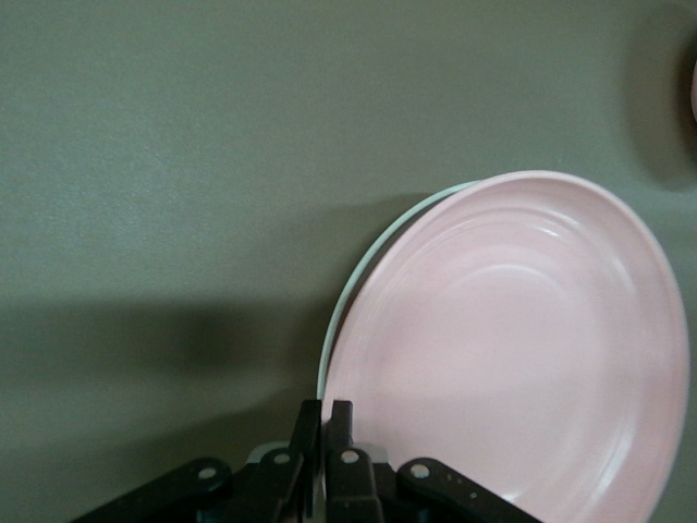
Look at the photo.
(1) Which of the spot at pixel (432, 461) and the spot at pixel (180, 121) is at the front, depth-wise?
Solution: spot at pixel (432, 461)
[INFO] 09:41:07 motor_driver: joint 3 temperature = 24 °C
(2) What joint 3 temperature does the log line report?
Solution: 24 °C
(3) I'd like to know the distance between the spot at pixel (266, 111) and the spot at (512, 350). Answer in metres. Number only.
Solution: 0.154
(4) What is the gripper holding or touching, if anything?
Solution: The rim of a plate
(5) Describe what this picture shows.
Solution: A black robot gripper is at the edge of a pale pink plate that overlaps a mint-coloured one on a plain grey-green surface.
